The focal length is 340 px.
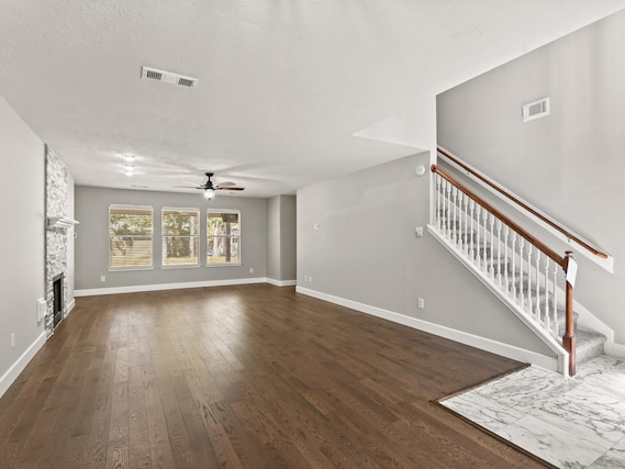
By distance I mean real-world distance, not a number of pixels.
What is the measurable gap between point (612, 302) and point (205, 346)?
4831 mm

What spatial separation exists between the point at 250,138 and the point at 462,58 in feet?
8.70

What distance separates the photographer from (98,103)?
3.18 meters

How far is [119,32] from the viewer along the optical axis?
2067 mm

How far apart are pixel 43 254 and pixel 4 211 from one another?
1.50 meters

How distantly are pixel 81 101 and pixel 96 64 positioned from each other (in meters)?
0.87

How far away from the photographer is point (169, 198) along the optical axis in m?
8.88

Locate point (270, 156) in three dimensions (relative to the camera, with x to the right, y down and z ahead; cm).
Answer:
(-62, -117, 511)

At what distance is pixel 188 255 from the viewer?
9152 mm

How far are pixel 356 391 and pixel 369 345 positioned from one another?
1.27m

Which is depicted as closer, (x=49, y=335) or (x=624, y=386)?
(x=624, y=386)

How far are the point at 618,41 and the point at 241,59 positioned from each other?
4.45m

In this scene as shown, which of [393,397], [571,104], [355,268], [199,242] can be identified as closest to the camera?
[393,397]

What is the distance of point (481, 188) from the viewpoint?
5.37 m

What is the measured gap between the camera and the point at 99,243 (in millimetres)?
8151

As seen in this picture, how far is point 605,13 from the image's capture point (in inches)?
73.2

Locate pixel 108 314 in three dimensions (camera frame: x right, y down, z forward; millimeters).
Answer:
(-3572, 1409, 6075)

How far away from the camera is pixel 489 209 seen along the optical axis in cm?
387

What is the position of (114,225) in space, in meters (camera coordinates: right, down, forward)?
(-4.75, -0.21, 8.34)

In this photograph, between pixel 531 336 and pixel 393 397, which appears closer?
pixel 393 397

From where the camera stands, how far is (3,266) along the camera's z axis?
3.11 metres

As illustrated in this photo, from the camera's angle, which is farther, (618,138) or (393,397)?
(618,138)

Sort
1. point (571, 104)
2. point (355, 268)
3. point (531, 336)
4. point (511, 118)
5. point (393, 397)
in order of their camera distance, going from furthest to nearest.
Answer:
point (355, 268)
point (511, 118)
point (571, 104)
point (531, 336)
point (393, 397)
